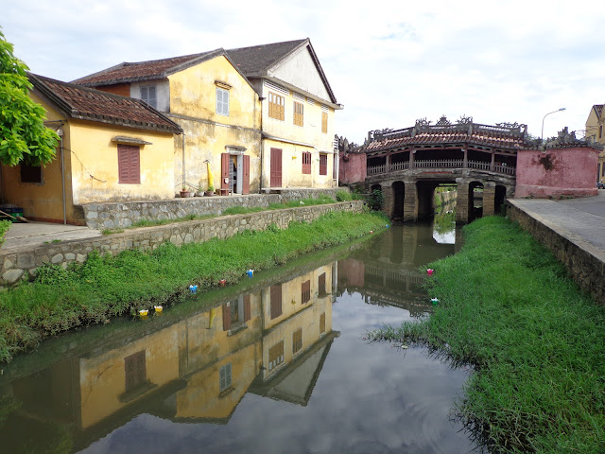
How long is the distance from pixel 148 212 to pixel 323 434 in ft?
26.6

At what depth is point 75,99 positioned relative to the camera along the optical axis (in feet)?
34.8

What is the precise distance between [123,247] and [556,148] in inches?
840

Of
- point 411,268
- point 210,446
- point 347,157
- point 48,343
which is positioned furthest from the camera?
point 347,157

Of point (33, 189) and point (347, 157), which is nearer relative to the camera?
point (33, 189)

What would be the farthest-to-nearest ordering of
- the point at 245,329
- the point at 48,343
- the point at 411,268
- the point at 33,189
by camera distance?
the point at 411,268 > the point at 33,189 > the point at 245,329 > the point at 48,343

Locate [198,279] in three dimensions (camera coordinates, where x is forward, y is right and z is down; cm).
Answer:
(958, -227, 114)

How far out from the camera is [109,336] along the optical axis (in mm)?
7152

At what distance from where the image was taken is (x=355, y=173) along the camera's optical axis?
27.3 m

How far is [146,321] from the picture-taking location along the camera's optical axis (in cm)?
782

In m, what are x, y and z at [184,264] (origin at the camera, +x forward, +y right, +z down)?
(9.77, -2.61, 0.83)

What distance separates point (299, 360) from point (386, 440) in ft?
8.48

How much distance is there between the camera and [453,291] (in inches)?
358

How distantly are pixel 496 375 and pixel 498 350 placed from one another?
0.80 metres

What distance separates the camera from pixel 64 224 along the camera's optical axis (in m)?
10.2

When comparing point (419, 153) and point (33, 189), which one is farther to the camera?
point (419, 153)

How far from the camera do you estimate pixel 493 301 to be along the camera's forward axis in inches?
296

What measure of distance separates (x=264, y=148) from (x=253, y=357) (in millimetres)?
12079

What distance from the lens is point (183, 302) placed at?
8.85 metres

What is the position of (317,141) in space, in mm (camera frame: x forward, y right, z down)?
(22438, 746, -4356)

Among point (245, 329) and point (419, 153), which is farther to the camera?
point (419, 153)

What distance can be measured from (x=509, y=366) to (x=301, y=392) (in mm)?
2628

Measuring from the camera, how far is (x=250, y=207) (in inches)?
598
